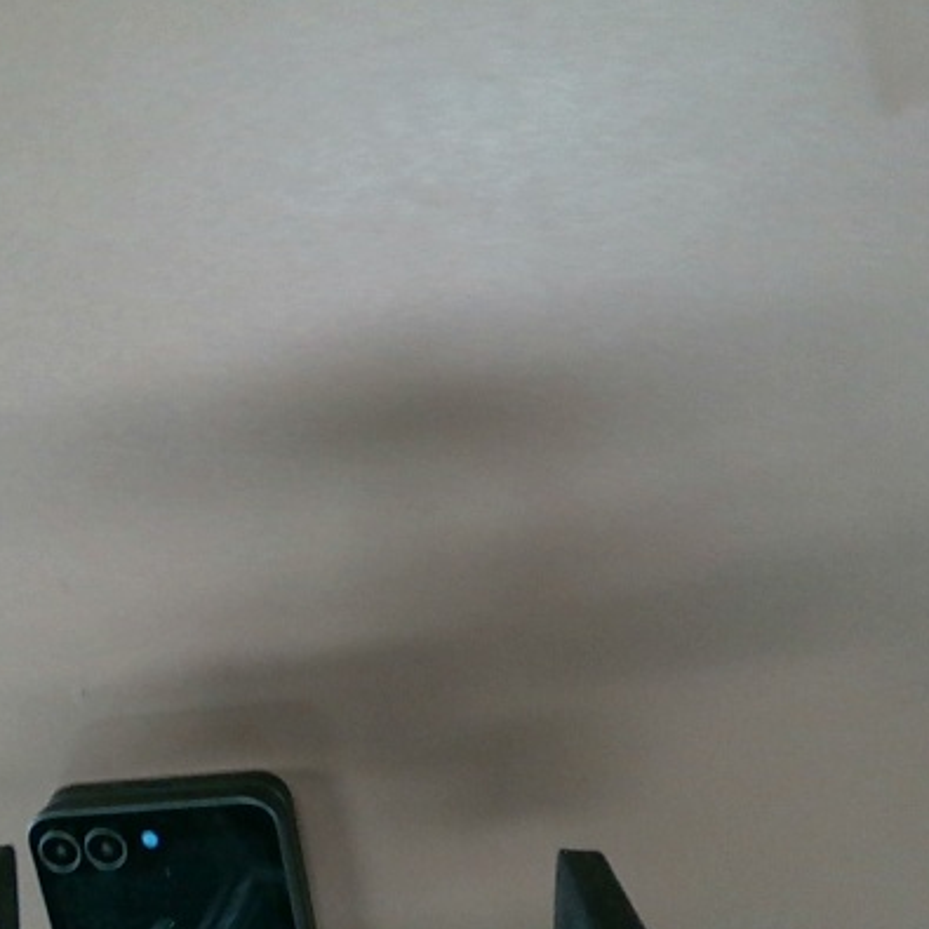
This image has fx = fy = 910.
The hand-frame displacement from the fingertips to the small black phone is 3.6 cm left, 4.1 cm down and 7.9 cm forward.
